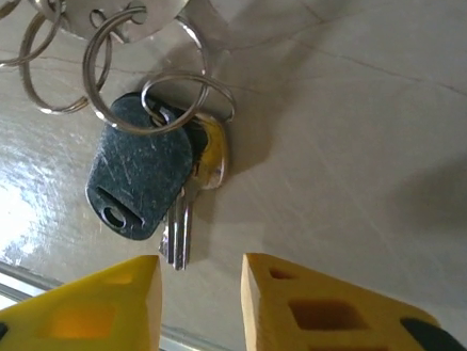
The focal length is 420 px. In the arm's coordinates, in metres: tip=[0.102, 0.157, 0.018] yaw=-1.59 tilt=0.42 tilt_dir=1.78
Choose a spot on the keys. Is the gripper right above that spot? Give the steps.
Keys: at (137, 177)
Spot straight below the gripper: (218, 241)
Error right in the picture ≈ -0.018 m
Error up in the picture ≈ 0.018 m
Picture right, in the arm's axes = (cos(yaw), sin(yaw)) = (cos(-1.59), sin(-1.59)) = (-0.019, -1.000)
Picture up, in the arm's axes = (-sin(yaw), cos(yaw)) = (1.000, -0.019)
Move = error right × picture right + error up × picture up = -0.018 × (-0.019, -1.000) + 0.018 × (1.000, -0.019) = (0.018, 0.018) m
New position = tip + move = (0.102, 0.157) + (0.018, 0.018) = (0.120, 0.175) m
Length of the move = √(0.018² + 0.018²) = 0.025 m
Lined up (within 0.02 m)? 0.025 ≥ 0.02, so no
